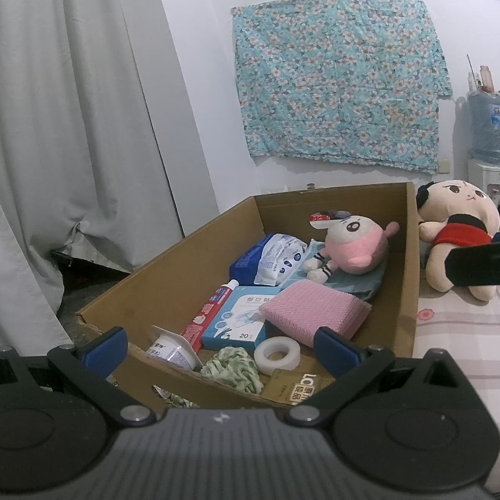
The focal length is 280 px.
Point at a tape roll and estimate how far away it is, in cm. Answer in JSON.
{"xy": [276, 356], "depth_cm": 28.7}
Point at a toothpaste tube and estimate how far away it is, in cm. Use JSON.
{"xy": [214, 312], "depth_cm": 39.0}
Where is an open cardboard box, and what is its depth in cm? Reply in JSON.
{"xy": [410, 269], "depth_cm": 19.9}
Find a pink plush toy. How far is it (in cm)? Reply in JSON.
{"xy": [357, 246], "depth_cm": 35.0}
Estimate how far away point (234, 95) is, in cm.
157.2
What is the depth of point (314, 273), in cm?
37.9
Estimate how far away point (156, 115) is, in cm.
127.8
